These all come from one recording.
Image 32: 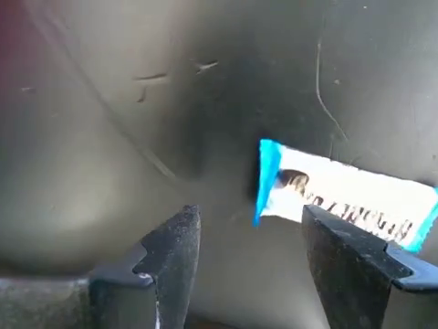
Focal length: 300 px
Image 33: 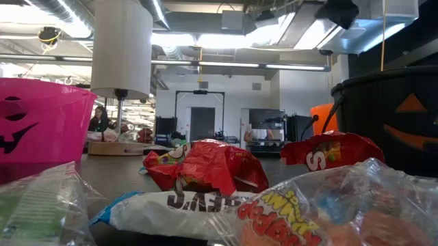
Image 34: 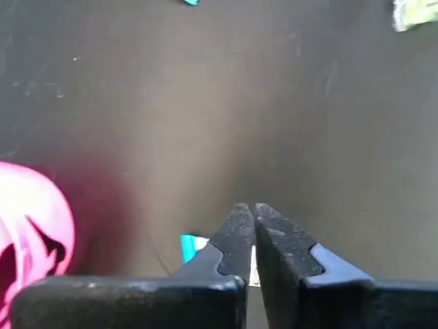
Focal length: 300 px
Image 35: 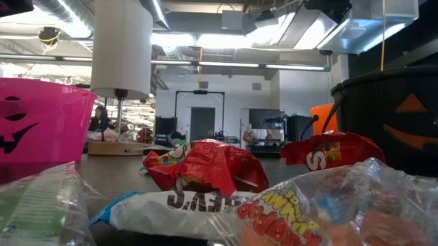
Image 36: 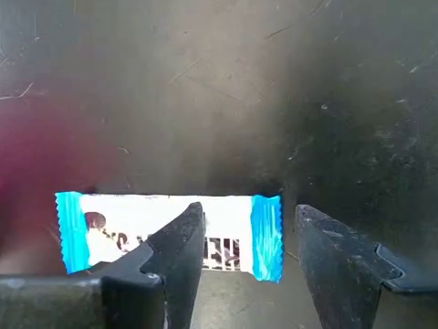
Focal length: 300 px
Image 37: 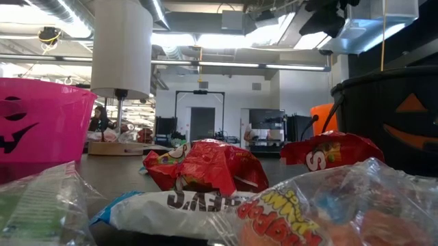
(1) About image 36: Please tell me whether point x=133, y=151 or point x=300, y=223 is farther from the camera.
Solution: point x=133, y=151
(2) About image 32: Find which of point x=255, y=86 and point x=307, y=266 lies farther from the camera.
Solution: point x=307, y=266
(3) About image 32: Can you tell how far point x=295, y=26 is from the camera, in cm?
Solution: 11.4
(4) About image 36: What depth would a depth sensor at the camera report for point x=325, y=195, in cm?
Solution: 10.9
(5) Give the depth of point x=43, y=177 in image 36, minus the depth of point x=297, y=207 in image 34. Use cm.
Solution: -8.5
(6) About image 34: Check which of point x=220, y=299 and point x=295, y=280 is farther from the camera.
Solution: point x=295, y=280
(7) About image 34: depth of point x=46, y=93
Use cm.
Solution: 23.6
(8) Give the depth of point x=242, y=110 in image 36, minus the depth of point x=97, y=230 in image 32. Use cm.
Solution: -3.4
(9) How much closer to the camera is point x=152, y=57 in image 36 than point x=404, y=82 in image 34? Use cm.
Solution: 10.7
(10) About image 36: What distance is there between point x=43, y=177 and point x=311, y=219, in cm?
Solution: 12.2
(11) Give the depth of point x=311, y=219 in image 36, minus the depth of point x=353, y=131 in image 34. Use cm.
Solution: -13.4
